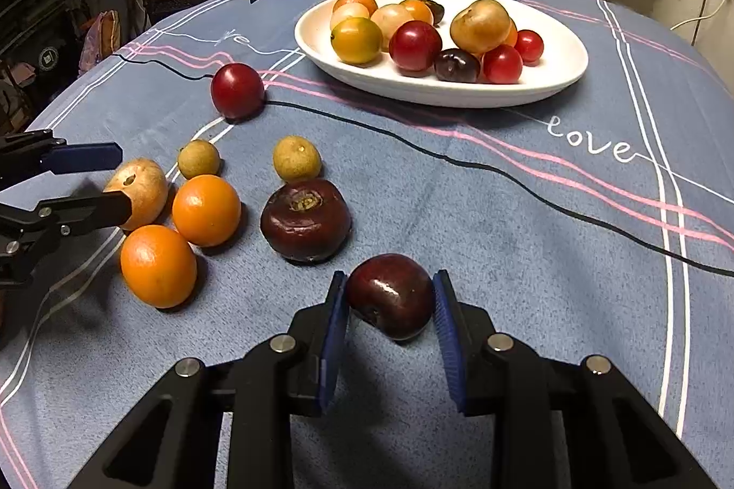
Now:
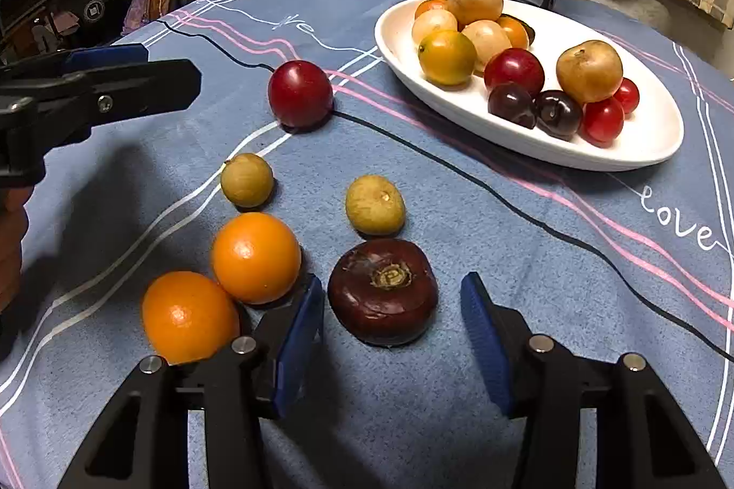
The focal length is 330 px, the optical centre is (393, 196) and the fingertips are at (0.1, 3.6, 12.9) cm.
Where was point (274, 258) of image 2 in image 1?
[218, 204]
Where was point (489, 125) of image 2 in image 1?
[384, 83]
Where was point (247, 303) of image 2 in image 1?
[200, 245]
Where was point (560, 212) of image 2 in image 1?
[460, 145]
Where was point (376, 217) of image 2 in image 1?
[295, 164]
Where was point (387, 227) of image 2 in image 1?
[305, 172]
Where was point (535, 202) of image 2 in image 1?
[437, 141]
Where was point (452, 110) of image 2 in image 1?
[358, 79]
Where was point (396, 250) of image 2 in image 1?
[311, 185]
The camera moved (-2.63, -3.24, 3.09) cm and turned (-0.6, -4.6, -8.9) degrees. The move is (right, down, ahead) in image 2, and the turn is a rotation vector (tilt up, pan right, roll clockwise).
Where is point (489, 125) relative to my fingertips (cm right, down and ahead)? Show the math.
Match in image 1: (384, 83)
Lens distortion: small
Corrected for the turn = (384, 83) rotated by (0.6, 4.6, 8.9) degrees = (428, 81)
Shift in x = 428 - 489 = -61 px
Pixels from centre = 428 - 393 = 35 px
Depth = (focal length · move right - pixels from centre · move ahead) / shift = (330 · (-2.63) - 35 · 3.09) / (-61) = (-867.9 - 108.15) / (-61) = -976.05 / (-61) = 16.0 cm
Right of the camera ≈ 4.9 cm
Down from the camera ≈ -3.6 cm
Offset = (right, down, depth) - fingertips = (4.9, -3.6, 16.0) - (0.1, 3.6, 12.9) = (4.8, -7.2, 3.1) cm
Would closing now pinch that exact spot? no
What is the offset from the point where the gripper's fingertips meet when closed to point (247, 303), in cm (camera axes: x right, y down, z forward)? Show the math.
Match in image 1: (200, 245)
Lens distortion: too large to triangulate
Estimated depth ≈ 11.2 cm
Right of the camera ≈ -5.5 cm
Down from the camera ≈ 4.0 cm
Offset = (right, down, depth) - fingertips = (-5.5, 4.0, 11.2) - (0.1, 3.6, 12.9) = (-5.6, 0.4, -1.7) cm
Would closing now pinch that exact spot? no
